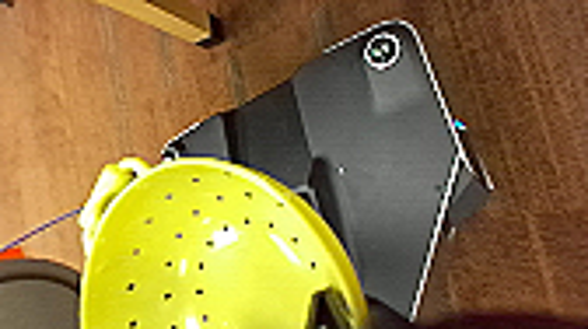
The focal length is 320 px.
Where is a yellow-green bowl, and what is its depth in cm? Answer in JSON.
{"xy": [211, 253], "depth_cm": 17.5}
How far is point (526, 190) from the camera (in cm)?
64.1
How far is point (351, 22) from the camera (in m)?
0.815
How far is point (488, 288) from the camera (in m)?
0.679
